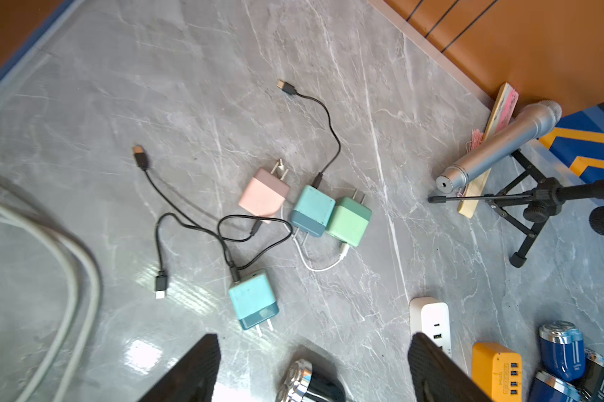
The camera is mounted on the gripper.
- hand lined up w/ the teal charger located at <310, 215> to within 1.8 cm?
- no
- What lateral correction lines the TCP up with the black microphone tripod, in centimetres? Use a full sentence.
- Laterally, the black microphone tripod lies away from the gripper tips by 26.4 cm right.
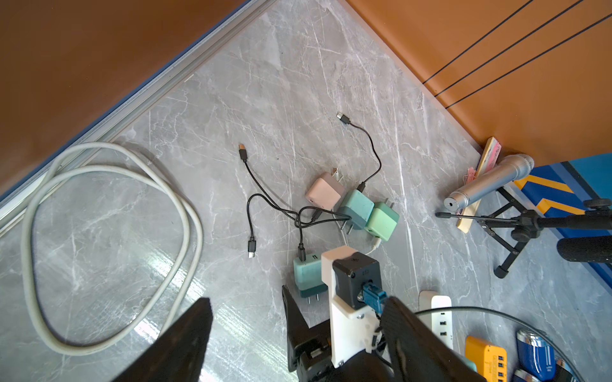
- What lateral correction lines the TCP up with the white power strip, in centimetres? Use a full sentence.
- Laterally, the white power strip lies away from the gripper tips by 21.6 cm right.
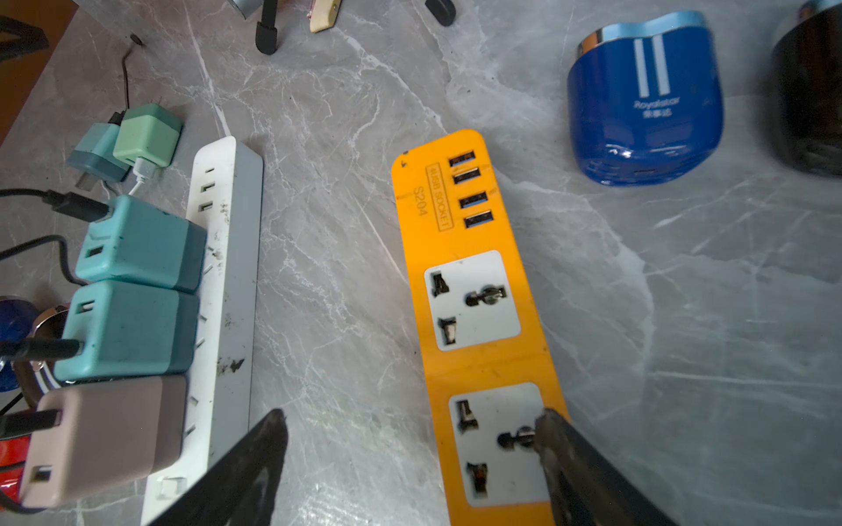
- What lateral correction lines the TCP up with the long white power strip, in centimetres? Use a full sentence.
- Laterally, the long white power strip lies away from the gripper tips by 12.5 cm left.
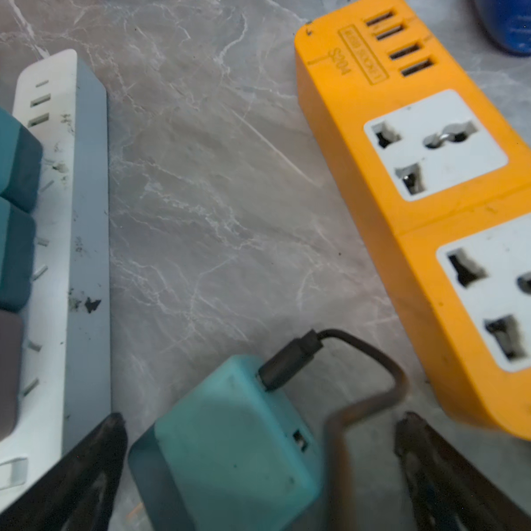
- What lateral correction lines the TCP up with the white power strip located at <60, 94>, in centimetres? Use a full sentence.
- Laterally, the white power strip located at <60, 94> lies away from the gripper tips by 10.9 cm left.
